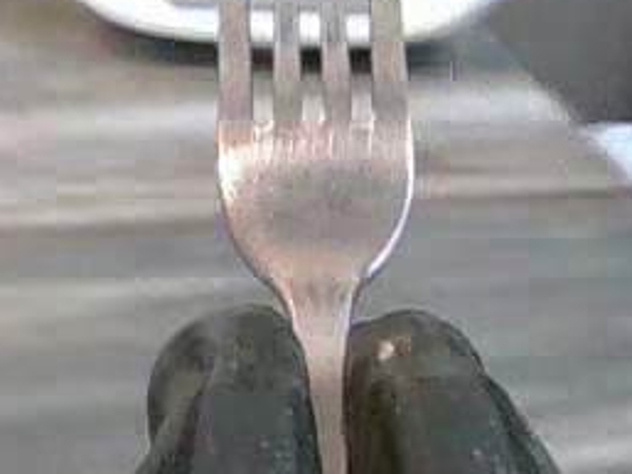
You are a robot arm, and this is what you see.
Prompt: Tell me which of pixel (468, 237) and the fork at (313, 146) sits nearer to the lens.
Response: It's the fork at (313, 146).

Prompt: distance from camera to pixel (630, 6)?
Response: Pixel (630, 6) sits about 892mm away.

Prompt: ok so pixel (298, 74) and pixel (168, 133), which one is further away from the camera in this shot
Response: Looks like pixel (168, 133).

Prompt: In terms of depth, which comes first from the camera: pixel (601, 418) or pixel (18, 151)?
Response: Pixel (601, 418) is in front.

